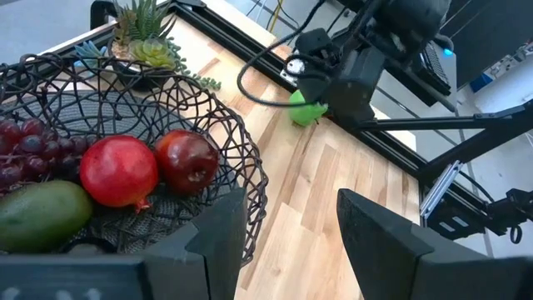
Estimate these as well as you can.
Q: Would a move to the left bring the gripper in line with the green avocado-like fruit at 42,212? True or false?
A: true
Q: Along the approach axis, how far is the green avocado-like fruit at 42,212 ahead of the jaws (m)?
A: roughly 0.118 metres
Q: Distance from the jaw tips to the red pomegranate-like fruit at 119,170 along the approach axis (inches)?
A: roughly 6.6 inches
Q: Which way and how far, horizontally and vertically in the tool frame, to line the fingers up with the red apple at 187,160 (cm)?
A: 11.0 centimetres to the left and 6.6 centimetres down
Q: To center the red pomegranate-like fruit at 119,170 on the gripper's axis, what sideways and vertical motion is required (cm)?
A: 17.1 centimetres to the left and 6.1 centimetres down
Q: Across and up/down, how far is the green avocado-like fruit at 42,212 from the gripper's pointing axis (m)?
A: 0.223 metres to the left and 0.082 metres down
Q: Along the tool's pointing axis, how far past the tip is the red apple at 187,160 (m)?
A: roughly 0.209 metres
